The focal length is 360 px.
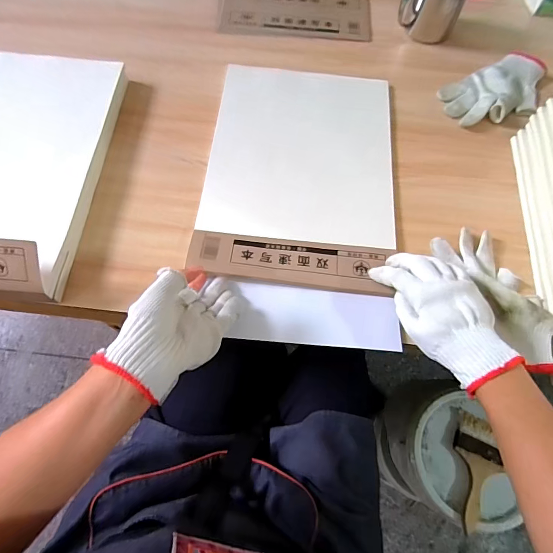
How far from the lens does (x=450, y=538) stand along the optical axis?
1054 millimetres

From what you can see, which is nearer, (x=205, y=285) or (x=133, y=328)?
(x=133, y=328)

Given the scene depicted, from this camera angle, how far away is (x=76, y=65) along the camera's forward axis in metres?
0.51

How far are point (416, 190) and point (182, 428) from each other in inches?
18.39

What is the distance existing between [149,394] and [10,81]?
0.50 metres

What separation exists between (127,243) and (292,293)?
8.76 inches

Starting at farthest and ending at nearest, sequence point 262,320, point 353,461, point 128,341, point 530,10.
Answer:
point 530,10
point 353,461
point 262,320
point 128,341

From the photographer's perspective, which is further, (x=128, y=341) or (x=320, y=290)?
(x=320, y=290)

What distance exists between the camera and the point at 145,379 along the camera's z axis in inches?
11.40

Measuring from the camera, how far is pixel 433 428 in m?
0.72

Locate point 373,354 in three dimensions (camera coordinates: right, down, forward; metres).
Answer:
(0.333, 0.268, 1.234)

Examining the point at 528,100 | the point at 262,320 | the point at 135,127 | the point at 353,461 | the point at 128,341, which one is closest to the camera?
the point at 128,341

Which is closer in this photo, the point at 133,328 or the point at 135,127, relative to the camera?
the point at 133,328

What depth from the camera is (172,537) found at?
28.6 centimetres

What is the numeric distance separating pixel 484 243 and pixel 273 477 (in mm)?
408

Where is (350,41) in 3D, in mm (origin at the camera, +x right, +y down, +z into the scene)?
(129, -413, 629)

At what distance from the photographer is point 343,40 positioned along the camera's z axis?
63.0 cm

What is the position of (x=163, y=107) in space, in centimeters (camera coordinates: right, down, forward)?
(-17.6, -26.2, 55.7)

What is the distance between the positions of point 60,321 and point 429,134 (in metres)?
1.25

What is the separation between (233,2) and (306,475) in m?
0.79

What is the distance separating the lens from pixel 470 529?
638 mm

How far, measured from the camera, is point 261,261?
1.453ft

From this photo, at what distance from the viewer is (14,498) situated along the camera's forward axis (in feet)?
0.84
